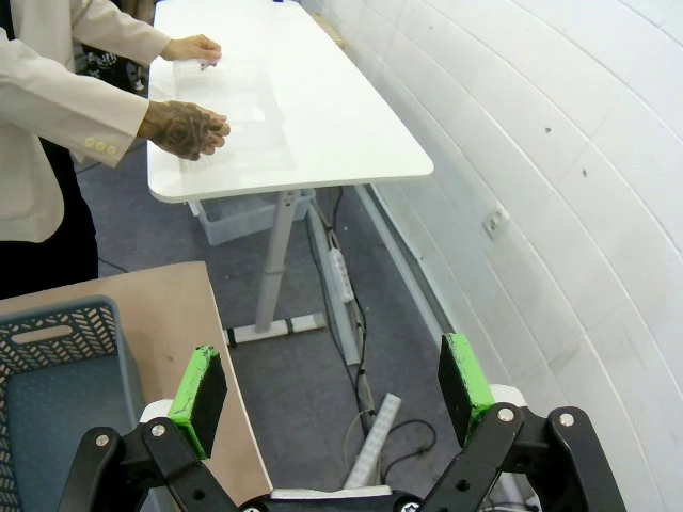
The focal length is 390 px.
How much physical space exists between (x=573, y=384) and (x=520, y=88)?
95.5cm

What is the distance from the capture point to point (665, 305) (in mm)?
743

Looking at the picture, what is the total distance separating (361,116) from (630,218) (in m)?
0.74

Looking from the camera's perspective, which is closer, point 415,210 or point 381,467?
point 381,467

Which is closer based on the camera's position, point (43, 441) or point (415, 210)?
point (43, 441)

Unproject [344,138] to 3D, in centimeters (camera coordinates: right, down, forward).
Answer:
(0.5, -27.8, 82.1)

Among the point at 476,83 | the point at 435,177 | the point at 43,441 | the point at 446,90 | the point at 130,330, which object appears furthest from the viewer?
the point at 435,177

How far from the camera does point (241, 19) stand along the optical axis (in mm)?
1146

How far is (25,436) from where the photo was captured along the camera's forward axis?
0.33 metres

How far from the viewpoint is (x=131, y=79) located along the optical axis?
6.441 feet

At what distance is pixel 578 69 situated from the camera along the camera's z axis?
851mm

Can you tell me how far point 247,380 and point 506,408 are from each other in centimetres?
135.8

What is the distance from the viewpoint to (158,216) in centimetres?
168.6

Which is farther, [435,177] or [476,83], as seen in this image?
[435,177]

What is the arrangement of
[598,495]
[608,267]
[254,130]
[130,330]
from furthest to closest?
[608,267] > [254,130] > [130,330] > [598,495]

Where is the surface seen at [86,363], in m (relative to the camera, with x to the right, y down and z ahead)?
(-0.322, 0.123, 0.411)

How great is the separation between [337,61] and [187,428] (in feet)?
3.80

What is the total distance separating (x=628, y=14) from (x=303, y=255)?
60.78 inches

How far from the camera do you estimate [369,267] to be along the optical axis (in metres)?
1.79

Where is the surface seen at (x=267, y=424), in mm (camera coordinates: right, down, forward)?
(-259, 548, 1268)

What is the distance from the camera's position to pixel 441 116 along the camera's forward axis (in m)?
1.44

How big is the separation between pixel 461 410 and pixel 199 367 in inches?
3.49

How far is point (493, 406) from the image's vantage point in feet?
0.33
